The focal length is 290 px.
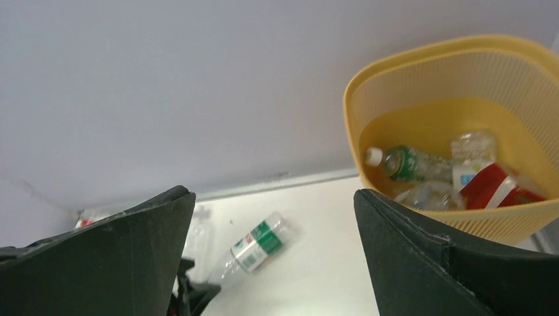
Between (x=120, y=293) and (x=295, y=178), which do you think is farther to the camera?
(x=295, y=178)

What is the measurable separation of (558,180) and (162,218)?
0.459 meters

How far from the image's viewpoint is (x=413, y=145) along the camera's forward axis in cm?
51.4

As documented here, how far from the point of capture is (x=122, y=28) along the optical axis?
16.61 inches

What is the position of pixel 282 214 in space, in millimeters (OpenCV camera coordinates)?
(12, 134, 656)

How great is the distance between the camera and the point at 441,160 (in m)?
0.501

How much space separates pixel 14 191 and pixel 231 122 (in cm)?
65.5

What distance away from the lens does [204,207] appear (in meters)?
0.738

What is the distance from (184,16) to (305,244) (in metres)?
0.474

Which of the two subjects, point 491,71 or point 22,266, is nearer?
point 22,266

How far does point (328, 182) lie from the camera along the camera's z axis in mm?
670

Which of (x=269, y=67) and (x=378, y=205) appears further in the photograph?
(x=269, y=67)

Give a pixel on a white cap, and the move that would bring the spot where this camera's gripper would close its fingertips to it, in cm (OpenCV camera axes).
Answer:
[374, 157], offset (16.9, -1.8, 33.9)

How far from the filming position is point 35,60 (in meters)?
0.465

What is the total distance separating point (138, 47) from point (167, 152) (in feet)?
0.882

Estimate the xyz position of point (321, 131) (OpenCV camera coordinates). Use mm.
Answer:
(93, -52, 599)

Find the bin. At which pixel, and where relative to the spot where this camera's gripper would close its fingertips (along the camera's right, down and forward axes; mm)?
(455, 46), offset (252, -173, 246)

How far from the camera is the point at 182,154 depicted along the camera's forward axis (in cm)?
66.3

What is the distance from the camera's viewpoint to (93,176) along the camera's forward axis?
0.739m

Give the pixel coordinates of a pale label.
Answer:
(463, 176)
